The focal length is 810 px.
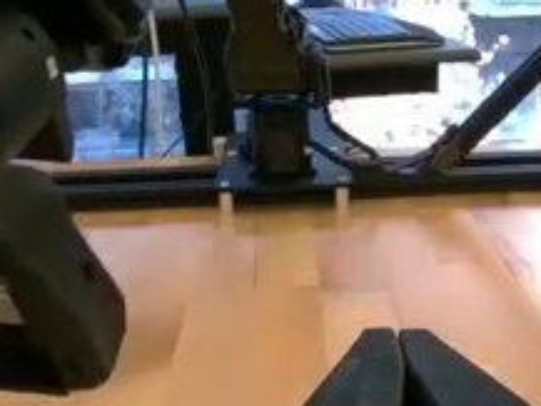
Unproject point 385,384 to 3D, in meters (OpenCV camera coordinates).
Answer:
(0.012, 0.020, 0.086)

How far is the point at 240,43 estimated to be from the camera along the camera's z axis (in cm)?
67.7

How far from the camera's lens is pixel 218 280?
1.972ft

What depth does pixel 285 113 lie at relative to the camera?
74.7 centimetres

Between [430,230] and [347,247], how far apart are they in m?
0.08

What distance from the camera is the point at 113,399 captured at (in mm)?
449

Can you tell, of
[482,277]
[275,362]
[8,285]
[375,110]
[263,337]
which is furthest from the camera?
[375,110]

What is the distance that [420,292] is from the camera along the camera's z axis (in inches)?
21.98

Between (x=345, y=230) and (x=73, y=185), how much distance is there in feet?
0.91

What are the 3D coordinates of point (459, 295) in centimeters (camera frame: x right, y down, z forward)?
(13.1, 6.4, 55.0)

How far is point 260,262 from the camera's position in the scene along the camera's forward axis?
629mm

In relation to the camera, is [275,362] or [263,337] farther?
[263,337]

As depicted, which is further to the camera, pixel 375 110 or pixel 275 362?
pixel 375 110

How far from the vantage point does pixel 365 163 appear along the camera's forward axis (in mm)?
780

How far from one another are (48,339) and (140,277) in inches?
16.78

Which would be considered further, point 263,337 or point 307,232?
point 307,232

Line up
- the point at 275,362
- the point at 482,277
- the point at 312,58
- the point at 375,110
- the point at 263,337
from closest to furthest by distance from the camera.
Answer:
the point at 275,362
the point at 263,337
the point at 482,277
the point at 312,58
the point at 375,110

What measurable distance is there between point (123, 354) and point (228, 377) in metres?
0.07

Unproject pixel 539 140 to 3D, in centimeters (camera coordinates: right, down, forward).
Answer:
(27.6, -6.4, 81.3)

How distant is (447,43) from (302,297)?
2.345 feet

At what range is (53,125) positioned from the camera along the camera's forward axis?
1.018 feet

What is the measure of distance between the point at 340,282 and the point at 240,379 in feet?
0.48

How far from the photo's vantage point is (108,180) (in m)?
0.81
